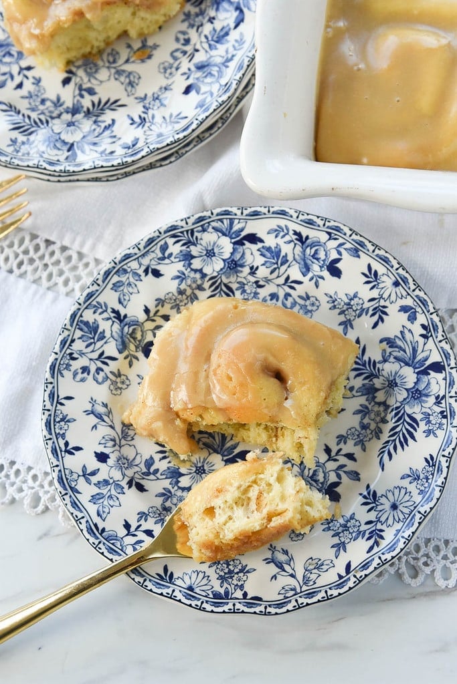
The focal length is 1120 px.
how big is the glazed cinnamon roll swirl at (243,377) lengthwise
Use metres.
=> Roughly 0.087 metres at its longest.
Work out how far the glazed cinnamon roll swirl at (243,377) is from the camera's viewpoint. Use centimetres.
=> Depth: 45.2 centimetres.
